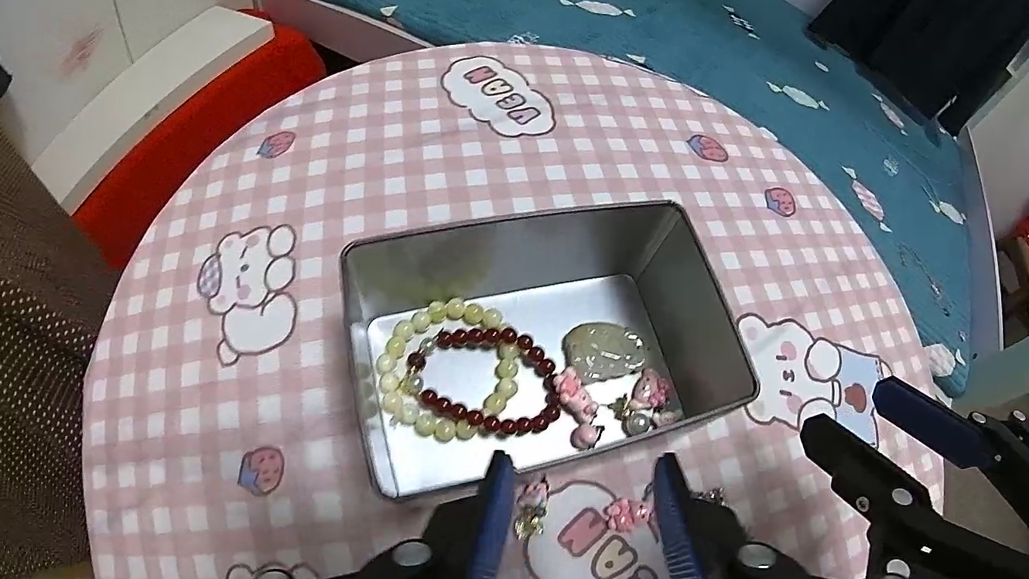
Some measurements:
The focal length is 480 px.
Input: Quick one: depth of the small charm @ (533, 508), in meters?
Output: Approximately 0.199 m.
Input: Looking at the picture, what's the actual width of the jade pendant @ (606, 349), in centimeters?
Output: That'd be about 2.8 cm.
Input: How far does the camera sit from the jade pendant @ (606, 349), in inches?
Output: Maybe 9.0 in.
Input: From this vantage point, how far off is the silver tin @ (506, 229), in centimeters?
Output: Maybe 18.2 cm.
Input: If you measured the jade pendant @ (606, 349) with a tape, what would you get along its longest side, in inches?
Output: It measures roughly 1.6 in.
